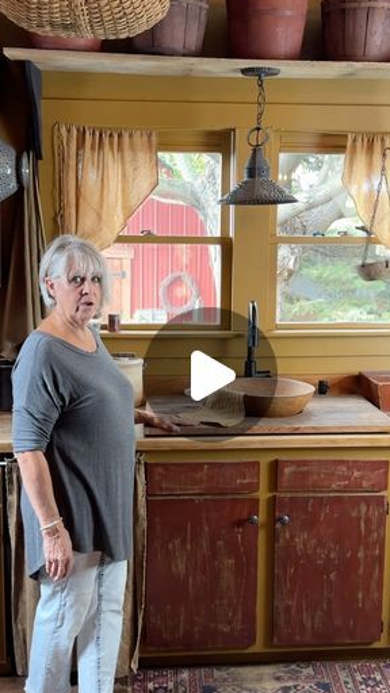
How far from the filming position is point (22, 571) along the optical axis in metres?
3.17

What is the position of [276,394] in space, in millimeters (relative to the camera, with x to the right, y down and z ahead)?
(317, 186, 3548)

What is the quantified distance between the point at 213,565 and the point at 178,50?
1.86 m

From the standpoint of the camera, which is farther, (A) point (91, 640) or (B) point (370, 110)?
(B) point (370, 110)

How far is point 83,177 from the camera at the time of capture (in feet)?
11.9

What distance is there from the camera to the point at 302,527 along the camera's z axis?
3.26m

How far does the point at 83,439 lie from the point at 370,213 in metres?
1.69

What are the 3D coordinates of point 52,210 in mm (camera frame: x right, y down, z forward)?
(-563, -536, 3649)

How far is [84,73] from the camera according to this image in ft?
11.7

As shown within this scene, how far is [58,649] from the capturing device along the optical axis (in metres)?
2.80

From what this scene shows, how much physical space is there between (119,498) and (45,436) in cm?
32

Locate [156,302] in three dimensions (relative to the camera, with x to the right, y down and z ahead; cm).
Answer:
(-16, -18, 382)

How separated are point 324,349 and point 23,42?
1.68 metres

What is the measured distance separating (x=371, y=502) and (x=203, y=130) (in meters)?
1.60

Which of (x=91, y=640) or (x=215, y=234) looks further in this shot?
(x=215, y=234)

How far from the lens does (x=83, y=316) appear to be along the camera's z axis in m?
2.71

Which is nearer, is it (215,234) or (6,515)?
(6,515)

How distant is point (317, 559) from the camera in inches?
129

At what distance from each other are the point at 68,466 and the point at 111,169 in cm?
141

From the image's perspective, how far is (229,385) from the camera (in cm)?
357

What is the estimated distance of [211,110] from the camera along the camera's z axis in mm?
3637
